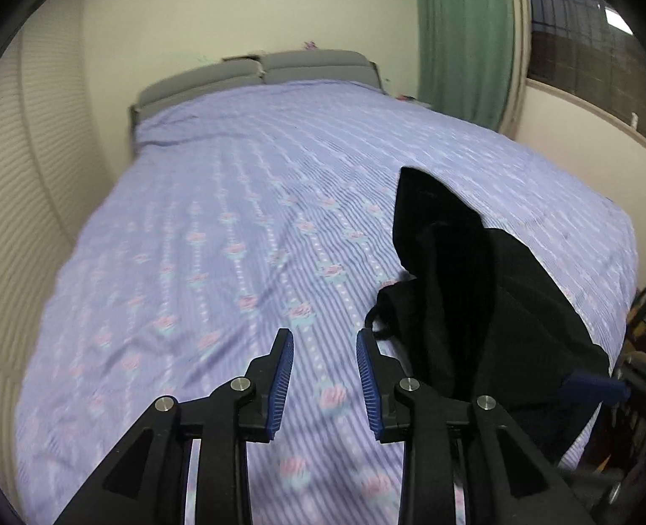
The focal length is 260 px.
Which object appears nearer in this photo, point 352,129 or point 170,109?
point 352,129

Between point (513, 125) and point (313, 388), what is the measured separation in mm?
2090

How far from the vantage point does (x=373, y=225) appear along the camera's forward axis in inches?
13.76

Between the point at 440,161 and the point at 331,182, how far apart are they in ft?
0.943

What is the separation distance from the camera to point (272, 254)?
314 mm

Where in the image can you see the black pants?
[488, 305]

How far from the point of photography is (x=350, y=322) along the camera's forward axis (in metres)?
0.243

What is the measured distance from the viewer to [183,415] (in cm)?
6.3

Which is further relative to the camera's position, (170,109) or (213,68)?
(213,68)

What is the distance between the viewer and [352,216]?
1.201ft

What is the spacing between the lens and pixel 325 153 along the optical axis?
550 mm

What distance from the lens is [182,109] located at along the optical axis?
3.498ft

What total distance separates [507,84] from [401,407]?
6.904 ft

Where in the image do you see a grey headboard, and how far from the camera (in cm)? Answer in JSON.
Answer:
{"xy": [261, 73], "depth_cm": 140.3}

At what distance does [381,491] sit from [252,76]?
1.952 m

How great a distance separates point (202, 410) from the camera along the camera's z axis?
66 mm

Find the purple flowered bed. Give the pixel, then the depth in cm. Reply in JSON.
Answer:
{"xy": [227, 220], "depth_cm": 37.6}

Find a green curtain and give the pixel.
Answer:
[463, 47]

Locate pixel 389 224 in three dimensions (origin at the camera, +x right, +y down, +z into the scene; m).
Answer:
(0.092, -0.052, 0.350)

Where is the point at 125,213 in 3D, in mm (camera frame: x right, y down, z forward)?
(-438, -112, 446)

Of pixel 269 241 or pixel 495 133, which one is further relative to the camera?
pixel 495 133
